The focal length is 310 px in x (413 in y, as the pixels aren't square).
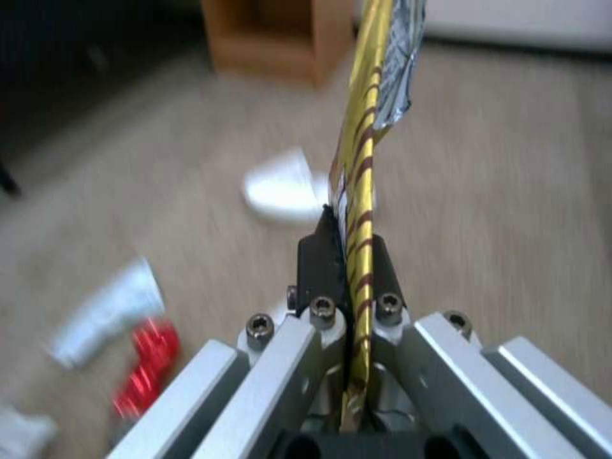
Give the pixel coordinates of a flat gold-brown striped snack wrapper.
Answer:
(363, 159)

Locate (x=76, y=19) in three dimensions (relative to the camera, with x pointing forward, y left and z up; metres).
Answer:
(0.740, 0.554, 0.380)

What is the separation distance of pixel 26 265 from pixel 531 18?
1384mm

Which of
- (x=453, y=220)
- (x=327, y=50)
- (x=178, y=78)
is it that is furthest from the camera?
(x=178, y=78)

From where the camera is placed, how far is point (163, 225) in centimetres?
65.6

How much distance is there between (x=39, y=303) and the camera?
0.551 m

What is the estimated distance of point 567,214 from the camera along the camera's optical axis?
1.926 feet

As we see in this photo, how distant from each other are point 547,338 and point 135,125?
1060 mm

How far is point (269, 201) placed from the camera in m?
0.633

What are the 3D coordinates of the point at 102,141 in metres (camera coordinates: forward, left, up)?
(0.890, 0.591, 0.192)

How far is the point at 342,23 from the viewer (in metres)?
0.982

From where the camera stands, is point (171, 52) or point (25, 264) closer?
point (25, 264)

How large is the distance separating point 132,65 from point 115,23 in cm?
46.9

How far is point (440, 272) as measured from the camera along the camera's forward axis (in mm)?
530

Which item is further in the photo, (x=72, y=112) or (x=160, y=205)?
(x=72, y=112)

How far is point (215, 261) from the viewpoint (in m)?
0.585

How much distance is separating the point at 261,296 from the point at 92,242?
38.8 centimetres

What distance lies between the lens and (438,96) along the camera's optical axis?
92.3cm
